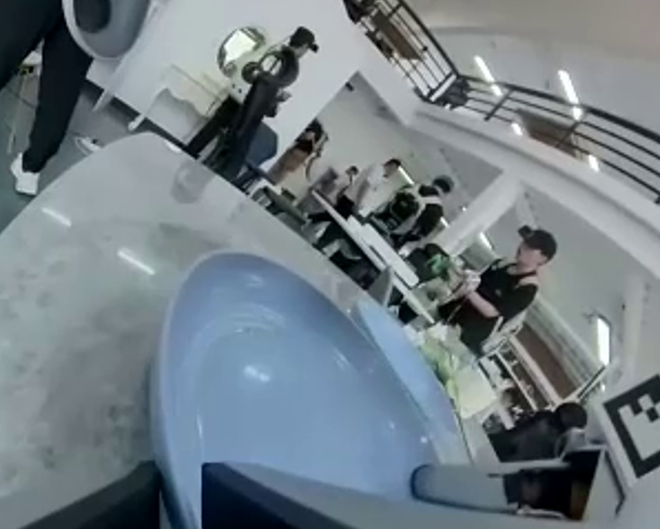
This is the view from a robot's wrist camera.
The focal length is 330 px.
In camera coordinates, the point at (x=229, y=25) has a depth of 283.3 centimetres.
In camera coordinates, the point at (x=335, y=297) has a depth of 57.1 centimetres.
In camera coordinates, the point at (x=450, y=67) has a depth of 566.1 centimetres.
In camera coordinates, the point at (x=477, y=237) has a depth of 401.5 centimetres.
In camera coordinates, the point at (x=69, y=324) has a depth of 12.4 centimetres.
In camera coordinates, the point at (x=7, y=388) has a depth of 8.0 centimetres.
